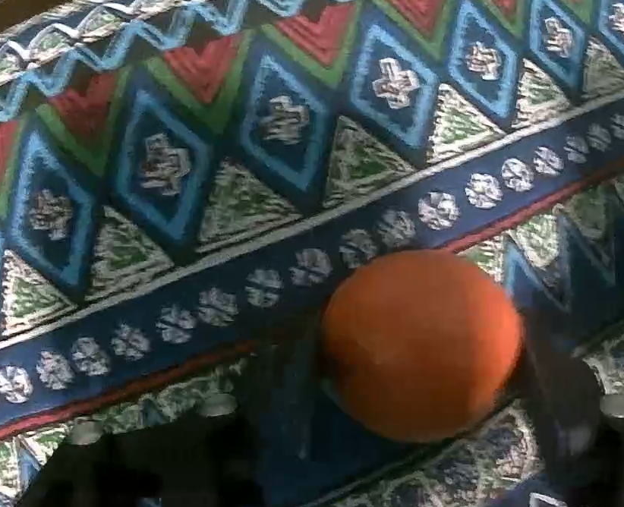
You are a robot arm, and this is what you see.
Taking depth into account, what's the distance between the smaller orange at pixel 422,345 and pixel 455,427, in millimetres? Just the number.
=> 23
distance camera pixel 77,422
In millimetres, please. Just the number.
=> 120
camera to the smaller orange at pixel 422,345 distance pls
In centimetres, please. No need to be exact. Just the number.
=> 9
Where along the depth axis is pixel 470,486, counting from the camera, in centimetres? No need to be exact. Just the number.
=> 13
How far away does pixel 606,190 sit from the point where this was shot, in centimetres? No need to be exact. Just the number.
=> 14
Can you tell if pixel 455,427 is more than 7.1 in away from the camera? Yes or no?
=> No
